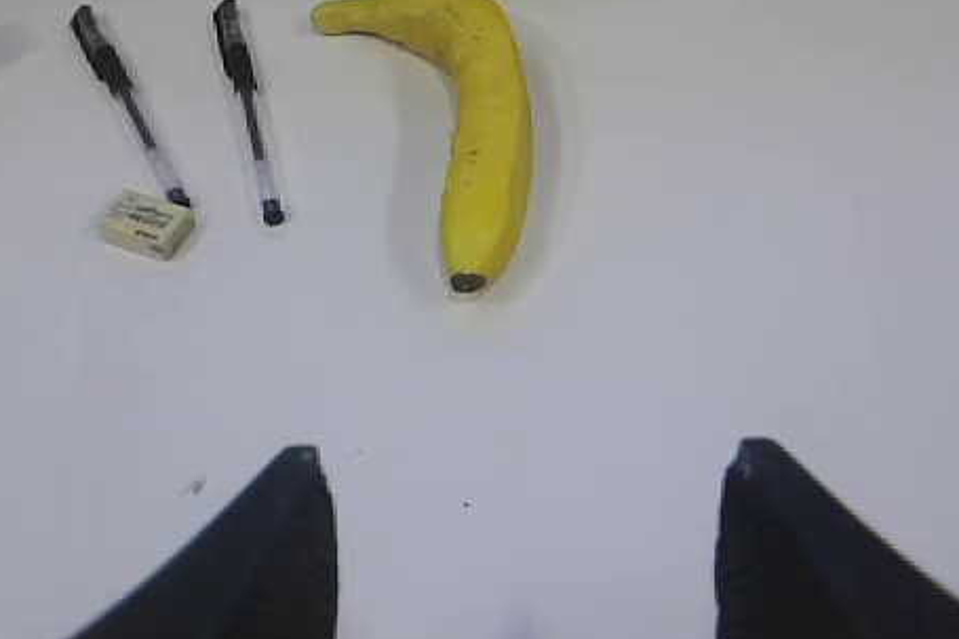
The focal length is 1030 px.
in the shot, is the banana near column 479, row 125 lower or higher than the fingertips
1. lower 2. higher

2

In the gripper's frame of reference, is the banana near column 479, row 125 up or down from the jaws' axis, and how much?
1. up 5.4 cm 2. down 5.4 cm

2

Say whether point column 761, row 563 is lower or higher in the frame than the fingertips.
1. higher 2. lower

2

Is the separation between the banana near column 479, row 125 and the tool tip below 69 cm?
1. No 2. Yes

2

